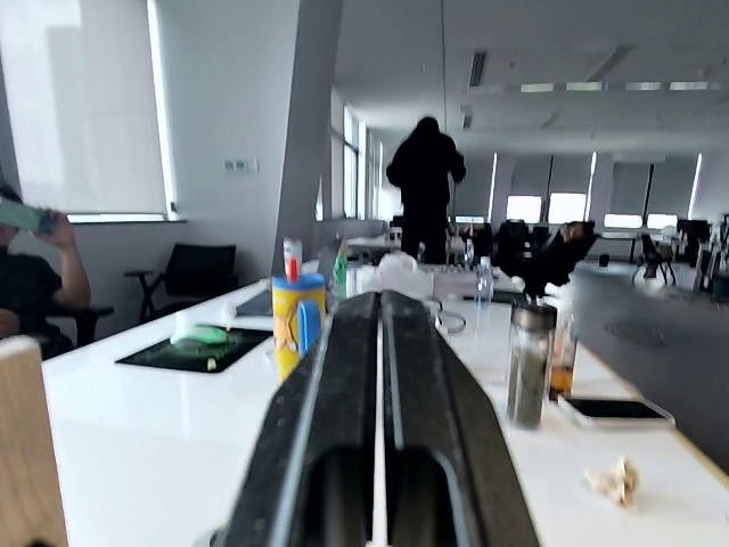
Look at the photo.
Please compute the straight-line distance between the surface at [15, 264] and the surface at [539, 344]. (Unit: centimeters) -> 164.0 cm.
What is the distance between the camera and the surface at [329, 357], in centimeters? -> 6.5 cm.
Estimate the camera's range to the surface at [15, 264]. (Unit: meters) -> 1.191 m.
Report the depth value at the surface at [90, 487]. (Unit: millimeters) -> 376 mm.
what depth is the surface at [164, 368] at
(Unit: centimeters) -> 67.6 cm.
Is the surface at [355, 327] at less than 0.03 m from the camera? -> Nope.
